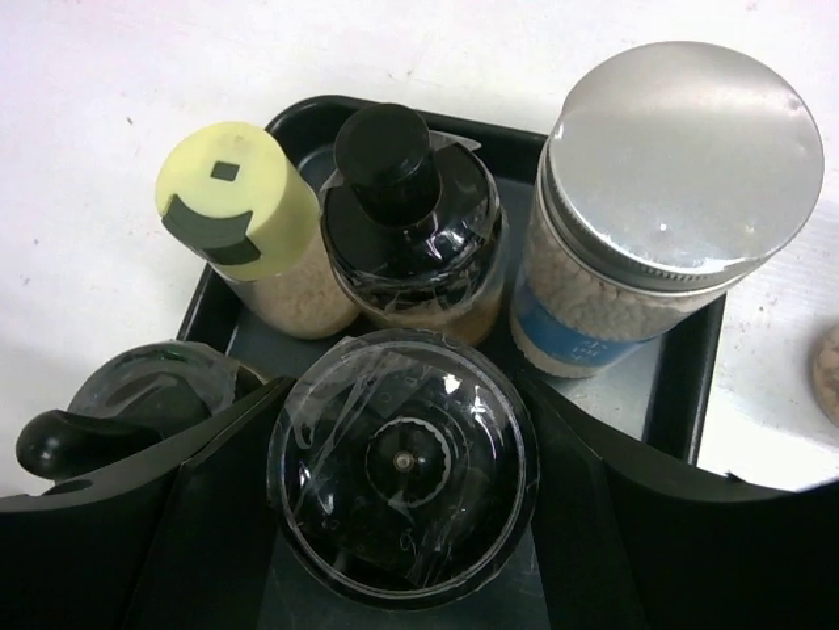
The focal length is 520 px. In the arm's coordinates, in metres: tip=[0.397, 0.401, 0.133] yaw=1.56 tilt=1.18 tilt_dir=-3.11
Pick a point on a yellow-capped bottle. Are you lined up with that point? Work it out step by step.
Yellow-capped bottle: at (243, 217)
Going straight down, the gripper lands at: (404, 386)
Error right in the image ≈ -0.051 m
Error up in the image ≈ 0.055 m
Image right, in the arm's axes = (cos(yaw), sin(yaw)) = (cos(1.56), sin(1.56)) = (0.011, 1.000)
Image up, in the arm's axes = (-sin(yaw), cos(yaw)) = (-1.000, 0.011)
Move = error right · image right + error up · image up = -0.051 · (0.011, 1.000) + 0.055 · (-1.000, 0.011) = (-0.056, -0.050) m
New position = tip + move = (0.397, 0.401) + (-0.056, -0.050) = (0.341, 0.351) m
Length of the move = √((-0.056)² + (-0.050)²) = 0.075 m
Lined up (within 0.02 m)? 0.075 ≥ 0.02, so no
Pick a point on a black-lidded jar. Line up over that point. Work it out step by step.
Black-lidded jar: at (400, 474)
Going straight down, the gripper lands at: (404, 386)
Error right in the image ≈ 0.004 m
Error up in the image ≈ -0.025 m
Image right, in the arm's axes = (cos(yaw), sin(yaw)) = (cos(1.56), sin(1.56)) = (0.011, 1.000)
Image up, in the arm's axes = (-sin(yaw), cos(yaw)) = (-1.000, 0.011)
Move = error right · image right + error up · image up = 0.004 · (0.011, 1.000) + (-0.025) · (-1.000, 0.011) = (0.025, 0.004) m
New position = tip + move = (0.397, 0.401) + (0.025, 0.004) = (0.422, 0.405) m
Length of the move = √(0.025² + 0.004²) = 0.025 m
Lined up before the move (within 0.02 m)? 0.025 ≥ 0.02, so no
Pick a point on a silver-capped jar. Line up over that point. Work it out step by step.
Silver-capped jar: at (656, 197)
Going straight down, the gripper lands at: (404, 386)
Error right in the image ≈ 0.061 m
Error up in the image ≈ 0.029 m
Image right, in the arm's axes = (cos(yaw), sin(yaw)) = (cos(1.56), sin(1.56)) = (0.011, 1.000)
Image up, in the arm's axes = (-sin(yaw), cos(yaw)) = (-1.000, 0.011)
Move = error right · image right + error up · image up = 0.061 · (0.011, 1.000) + 0.029 · (-1.000, 0.011) = (-0.028, 0.061) m
New position = tip + move = (0.397, 0.401) + (-0.028, 0.061) = (0.369, 0.462) m
Length of the move = √((-0.028)² + 0.061²) = 0.067 m
Lined up before the move (within 0.02 m)? 0.067 ≥ 0.02, so no
